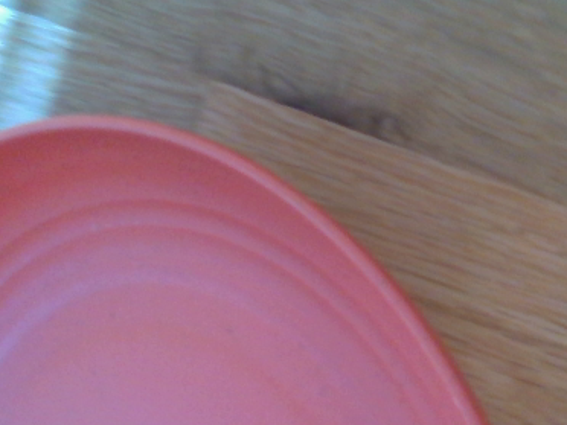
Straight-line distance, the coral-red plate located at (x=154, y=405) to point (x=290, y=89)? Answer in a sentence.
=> The direct distance between the coral-red plate located at (x=154, y=405) and point (x=290, y=89) works out to 7.7 cm.
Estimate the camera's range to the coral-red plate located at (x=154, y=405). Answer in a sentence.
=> Measured from the camera, the coral-red plate located at (x=154, y=405) is 20.7 cm away.
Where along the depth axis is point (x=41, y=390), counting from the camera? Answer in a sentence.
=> Point (x=41, y=390) appears at a camera distance of 21.7 cm.
